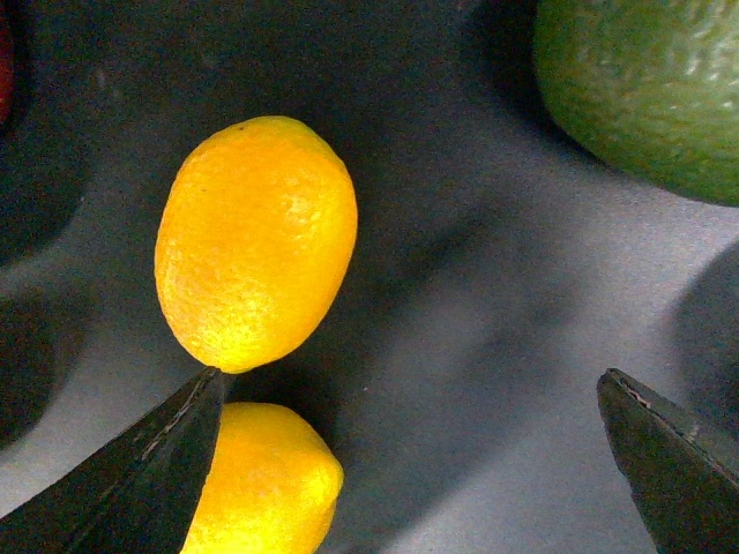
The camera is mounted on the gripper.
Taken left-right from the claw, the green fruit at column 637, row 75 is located 4.6 cm right.
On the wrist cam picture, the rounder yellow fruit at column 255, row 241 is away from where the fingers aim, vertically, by 1.9 cm up.
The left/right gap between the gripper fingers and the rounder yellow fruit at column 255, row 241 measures 3.8 cm left.
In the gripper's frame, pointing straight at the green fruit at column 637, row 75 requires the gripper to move up.
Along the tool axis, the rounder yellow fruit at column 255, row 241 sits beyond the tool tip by 3.4 cm.
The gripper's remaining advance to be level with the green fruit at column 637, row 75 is 2.5 cm.
